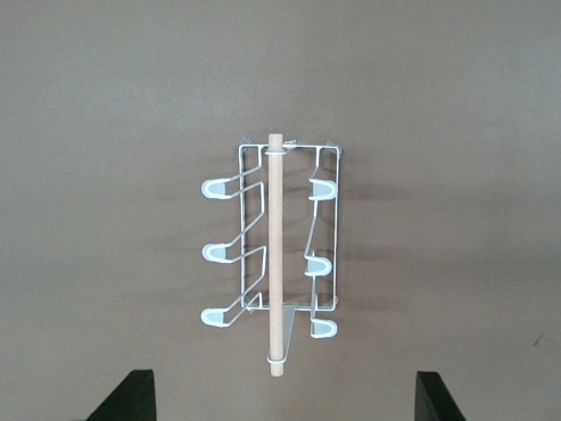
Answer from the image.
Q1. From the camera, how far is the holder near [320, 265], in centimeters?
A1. 44.9 centimeters from the camera.

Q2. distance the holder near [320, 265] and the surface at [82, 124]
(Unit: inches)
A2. Roughly 15.2 inches.

